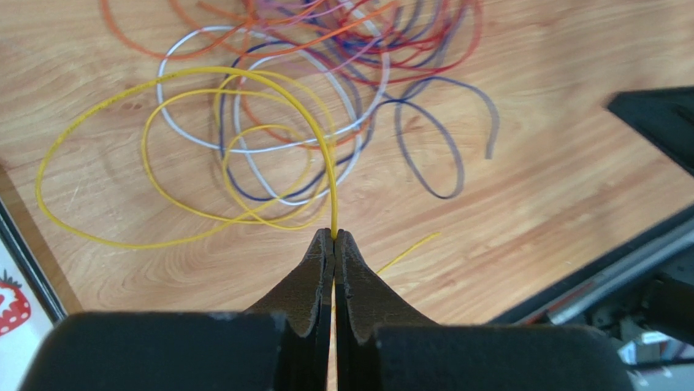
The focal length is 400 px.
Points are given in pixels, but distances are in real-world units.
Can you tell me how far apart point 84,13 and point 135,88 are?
0.05 m

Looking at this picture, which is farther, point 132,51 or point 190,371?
point 132,51

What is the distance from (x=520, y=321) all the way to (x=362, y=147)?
0.839 ft

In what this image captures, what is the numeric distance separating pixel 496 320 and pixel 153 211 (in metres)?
0.32

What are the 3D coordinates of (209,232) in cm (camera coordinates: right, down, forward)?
(-9.2, 2.5, 26.2)

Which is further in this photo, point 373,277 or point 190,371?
point 373,277

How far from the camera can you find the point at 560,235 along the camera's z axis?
40.2cm

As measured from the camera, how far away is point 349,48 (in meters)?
0.28

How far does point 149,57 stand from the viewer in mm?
230

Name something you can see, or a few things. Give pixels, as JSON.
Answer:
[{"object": "yellow cable", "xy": [212, 92]}]

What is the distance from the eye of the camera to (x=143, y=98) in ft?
0.76

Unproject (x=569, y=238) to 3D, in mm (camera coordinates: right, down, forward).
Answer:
(226, 44, 409)

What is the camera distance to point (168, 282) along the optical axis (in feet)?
0.84

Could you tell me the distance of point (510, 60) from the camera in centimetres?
33.9

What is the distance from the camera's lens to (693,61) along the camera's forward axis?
0.44m

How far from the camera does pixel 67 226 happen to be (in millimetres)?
228

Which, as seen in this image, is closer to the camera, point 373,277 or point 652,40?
point 373,277

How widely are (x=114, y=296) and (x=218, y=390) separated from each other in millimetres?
261
